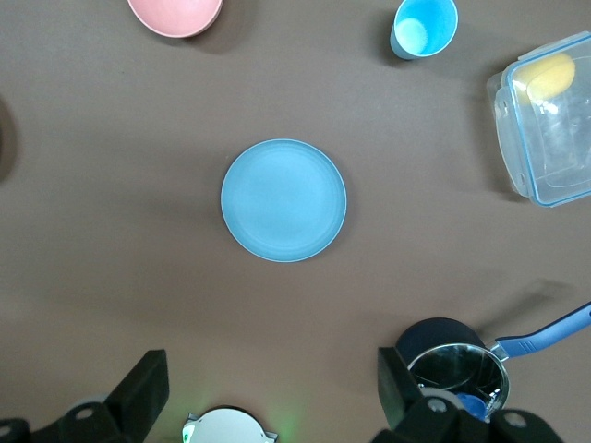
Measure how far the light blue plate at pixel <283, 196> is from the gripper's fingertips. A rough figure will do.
My estimate: 44 cm.
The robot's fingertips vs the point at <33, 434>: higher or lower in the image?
In the image, the robot's fingertips appear higher than the point at <33, 434>.
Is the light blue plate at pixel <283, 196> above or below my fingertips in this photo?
The light blue plate at pixel <283, 196> appears above the fingertips in the photo.
